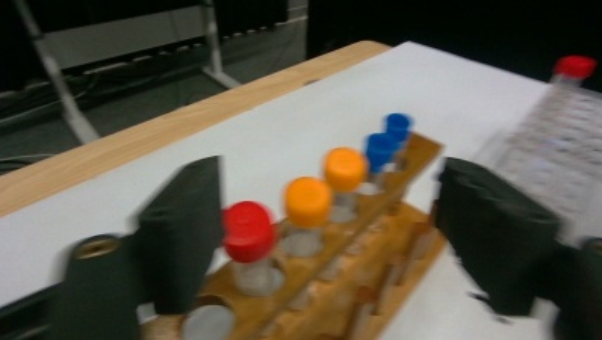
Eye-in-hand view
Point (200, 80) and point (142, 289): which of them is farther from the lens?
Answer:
I think point (200, 80).
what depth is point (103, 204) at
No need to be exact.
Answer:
Point (103, 204) sits about 0.30m away.
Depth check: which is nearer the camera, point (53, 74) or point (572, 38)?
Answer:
Point (572, 38) is closer.
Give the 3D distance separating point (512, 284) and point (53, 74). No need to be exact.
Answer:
Somewhere around 1.69m.
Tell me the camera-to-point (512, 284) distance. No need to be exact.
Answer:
The depth is 0.07m.
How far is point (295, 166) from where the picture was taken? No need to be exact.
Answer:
0.35m from the camera.
